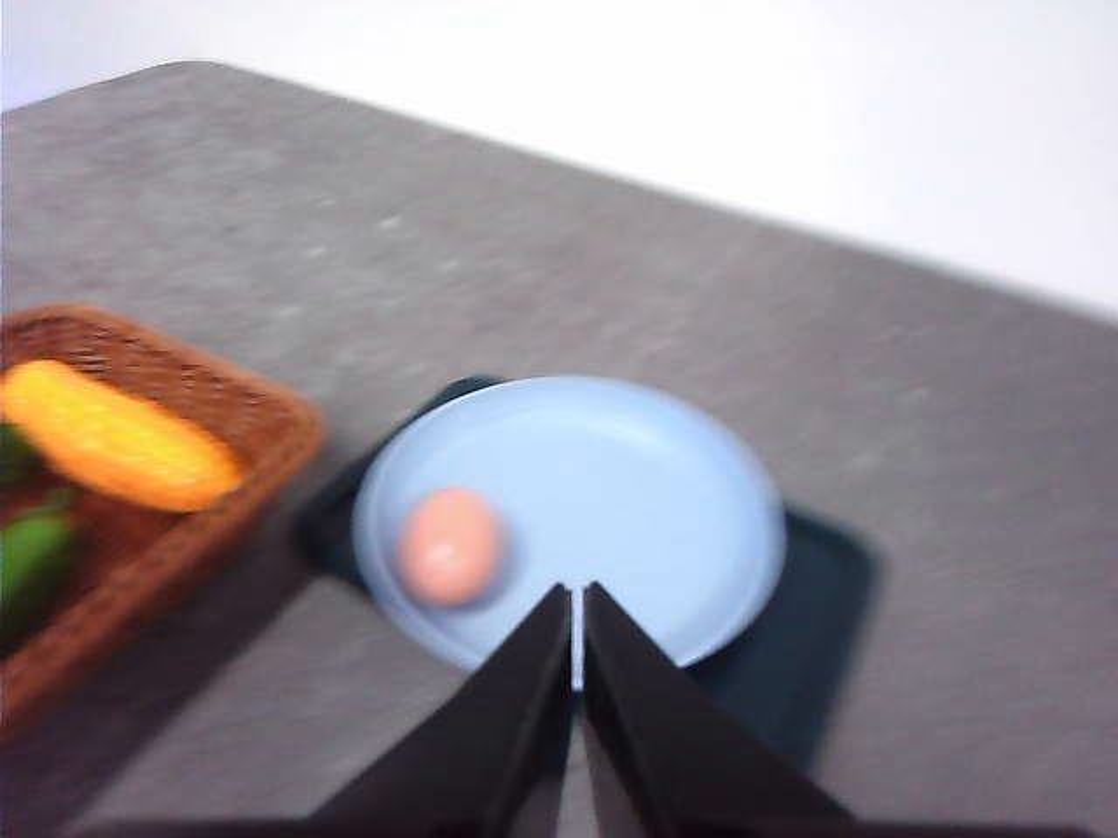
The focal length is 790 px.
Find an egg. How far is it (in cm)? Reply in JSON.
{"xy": [448, 557], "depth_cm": 34.5}
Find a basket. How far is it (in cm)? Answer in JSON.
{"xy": [117, 597], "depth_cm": 29.5}
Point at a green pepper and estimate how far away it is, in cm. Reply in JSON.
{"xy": [37, 542], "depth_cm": 33.5}
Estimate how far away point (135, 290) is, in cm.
55.9
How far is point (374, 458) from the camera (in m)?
0.443
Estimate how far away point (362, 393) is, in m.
0.494
